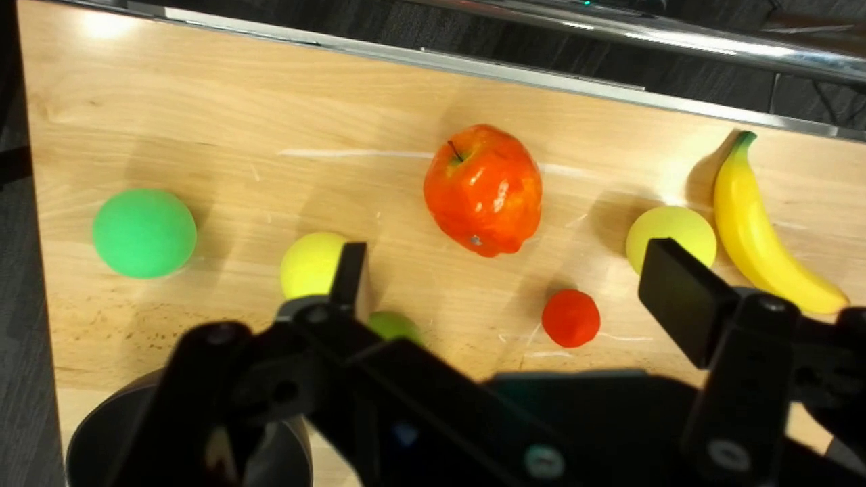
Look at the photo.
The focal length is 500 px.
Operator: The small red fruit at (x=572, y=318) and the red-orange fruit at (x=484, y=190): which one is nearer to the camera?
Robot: The red-orange fruit.
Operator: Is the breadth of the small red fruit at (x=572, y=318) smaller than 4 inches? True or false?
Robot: True.
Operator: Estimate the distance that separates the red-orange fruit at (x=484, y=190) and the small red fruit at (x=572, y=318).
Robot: Just about 0.140 metres.
